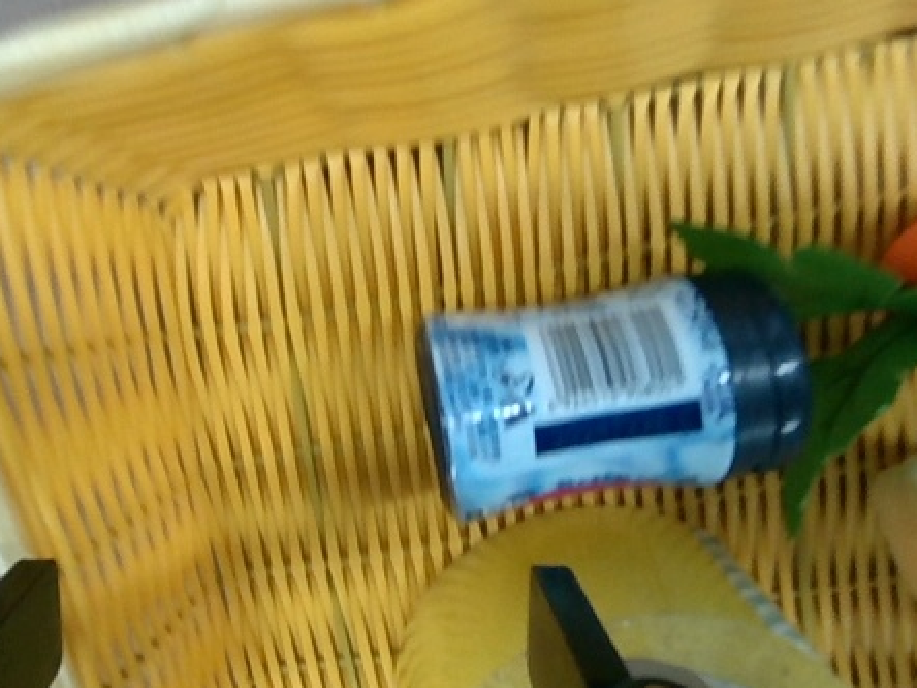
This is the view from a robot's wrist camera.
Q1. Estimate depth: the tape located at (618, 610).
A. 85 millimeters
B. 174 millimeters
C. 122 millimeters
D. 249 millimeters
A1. B

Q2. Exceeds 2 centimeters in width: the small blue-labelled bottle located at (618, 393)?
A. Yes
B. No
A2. A

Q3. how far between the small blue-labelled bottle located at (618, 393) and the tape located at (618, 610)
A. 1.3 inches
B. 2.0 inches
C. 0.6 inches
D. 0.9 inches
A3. B

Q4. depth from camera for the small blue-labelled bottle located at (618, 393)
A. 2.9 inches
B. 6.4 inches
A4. B

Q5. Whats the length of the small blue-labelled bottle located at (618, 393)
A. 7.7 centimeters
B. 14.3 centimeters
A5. A

